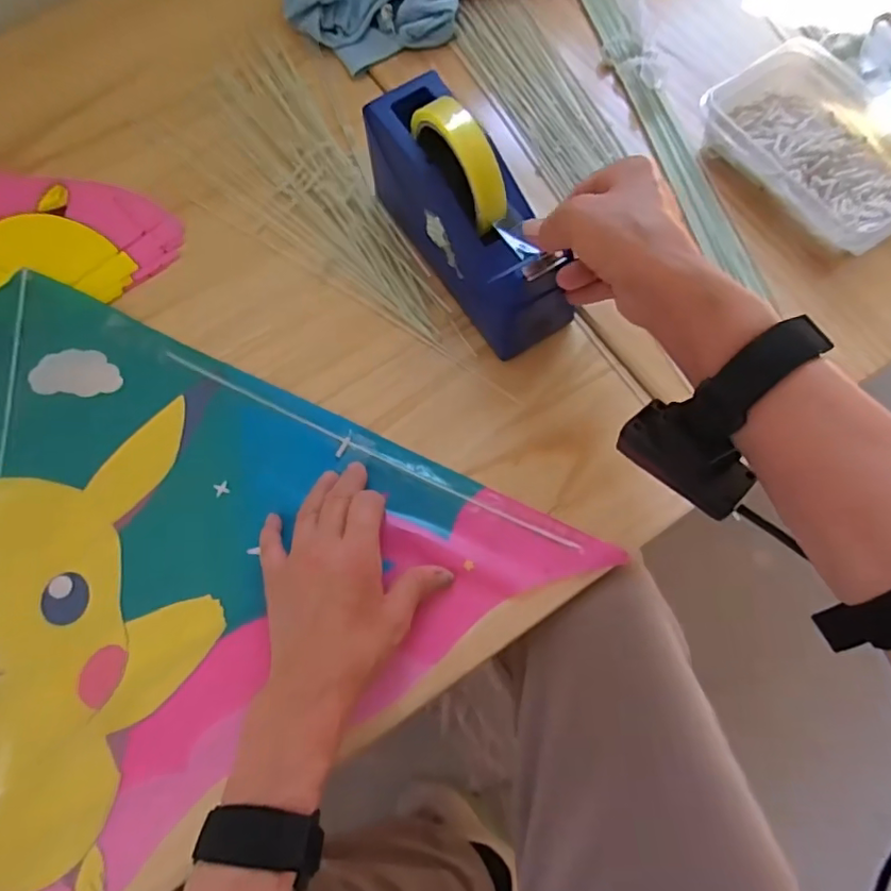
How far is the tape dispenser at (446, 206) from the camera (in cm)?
44.6
